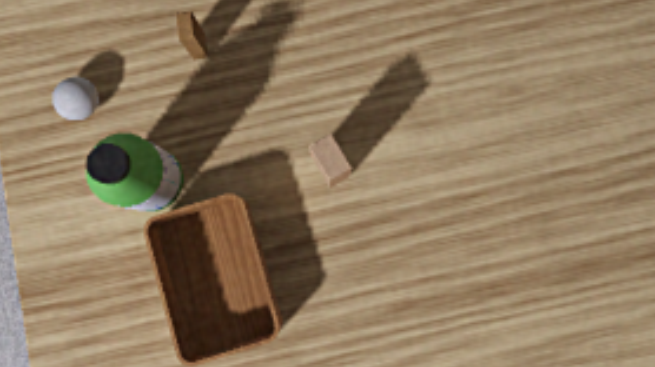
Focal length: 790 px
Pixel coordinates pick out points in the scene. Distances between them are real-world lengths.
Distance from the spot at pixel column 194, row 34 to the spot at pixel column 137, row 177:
14 centimeters
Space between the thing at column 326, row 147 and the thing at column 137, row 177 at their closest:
12 centimeters
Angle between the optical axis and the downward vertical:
5°
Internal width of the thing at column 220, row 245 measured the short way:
8 centimeters
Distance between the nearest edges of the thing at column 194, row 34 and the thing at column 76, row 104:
9 centimeters
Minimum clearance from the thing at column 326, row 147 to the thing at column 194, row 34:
14 centimeters
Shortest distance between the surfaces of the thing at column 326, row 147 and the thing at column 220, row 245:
7 centimeters
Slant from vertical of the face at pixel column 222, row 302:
90°
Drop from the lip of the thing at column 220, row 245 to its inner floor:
4 centimeters
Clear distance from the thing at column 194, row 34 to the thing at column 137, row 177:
9 centimeters
